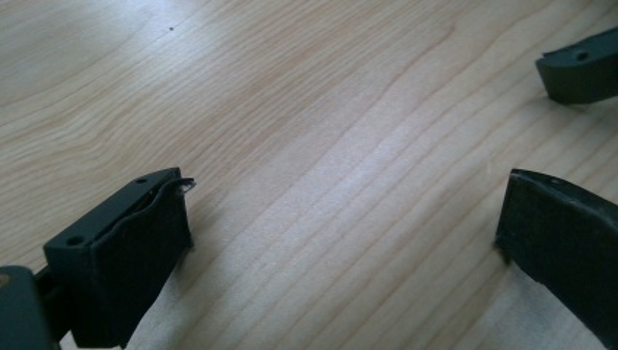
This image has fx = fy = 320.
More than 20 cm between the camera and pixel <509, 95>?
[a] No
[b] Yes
[a] No
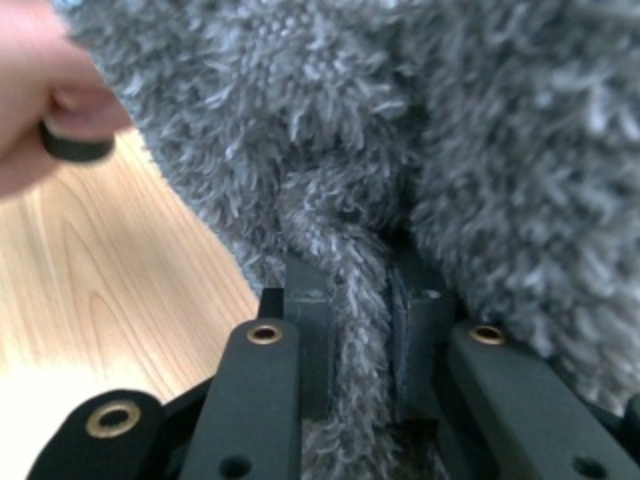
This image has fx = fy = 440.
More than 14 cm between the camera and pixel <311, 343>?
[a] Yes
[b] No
[b] No
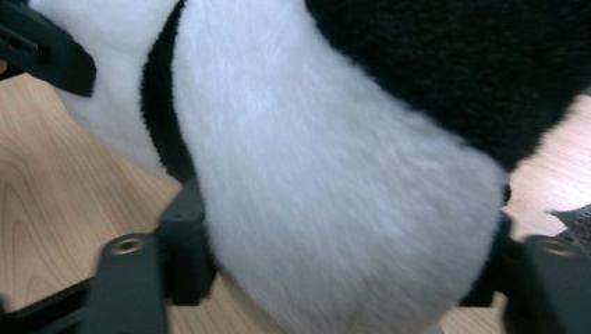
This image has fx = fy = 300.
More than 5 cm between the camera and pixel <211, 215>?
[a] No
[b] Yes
[b] Yes
